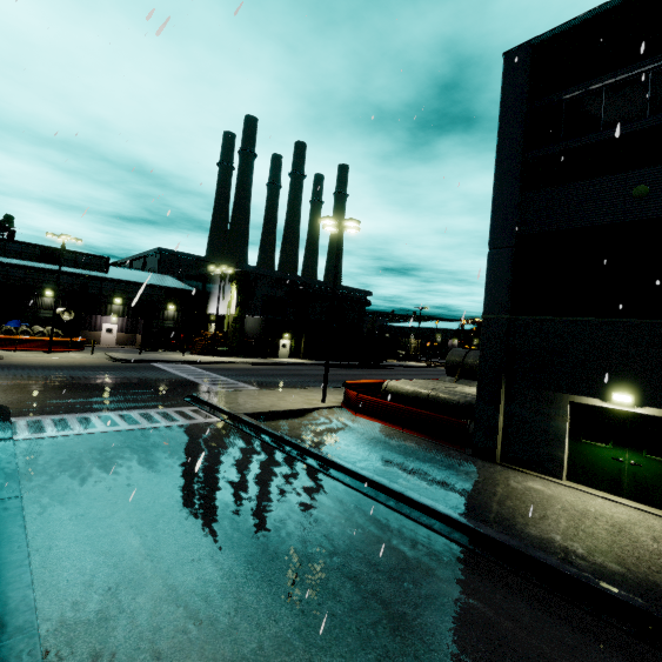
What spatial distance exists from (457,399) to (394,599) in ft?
35.2

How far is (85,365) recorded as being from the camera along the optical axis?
2887 cm

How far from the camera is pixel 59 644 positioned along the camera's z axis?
484 cm

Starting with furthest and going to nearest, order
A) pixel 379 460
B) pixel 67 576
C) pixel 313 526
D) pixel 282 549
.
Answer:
pixel 379 460
pixel 313 526
pixel 282 549
pixel 67 576

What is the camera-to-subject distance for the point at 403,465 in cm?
1286

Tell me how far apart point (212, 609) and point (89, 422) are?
11.2 m

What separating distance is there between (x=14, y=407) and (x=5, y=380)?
6.96 m

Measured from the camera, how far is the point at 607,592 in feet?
19.9

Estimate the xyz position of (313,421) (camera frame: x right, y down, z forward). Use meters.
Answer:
(-0.78, 4.18, 17.55)

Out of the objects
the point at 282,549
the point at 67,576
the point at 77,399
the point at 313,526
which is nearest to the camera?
the point at 67,576

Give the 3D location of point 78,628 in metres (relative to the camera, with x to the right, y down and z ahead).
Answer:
(-3.22, 3.81, 5.10)

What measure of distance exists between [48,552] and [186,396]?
13.7m

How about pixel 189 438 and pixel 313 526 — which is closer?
pixel 313 526

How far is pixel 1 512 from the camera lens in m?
7.62

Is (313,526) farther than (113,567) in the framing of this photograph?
Yes

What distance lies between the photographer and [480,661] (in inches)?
194

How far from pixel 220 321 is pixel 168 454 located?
4614cm

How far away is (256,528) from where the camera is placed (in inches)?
307

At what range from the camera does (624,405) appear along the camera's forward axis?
1036cm

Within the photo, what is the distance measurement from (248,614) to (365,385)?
58.2 ft

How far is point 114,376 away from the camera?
24.8 metres

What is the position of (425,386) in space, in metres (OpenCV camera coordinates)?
(4.66, 2.73, 18.41)

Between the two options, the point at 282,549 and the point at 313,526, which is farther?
the point at 313,526
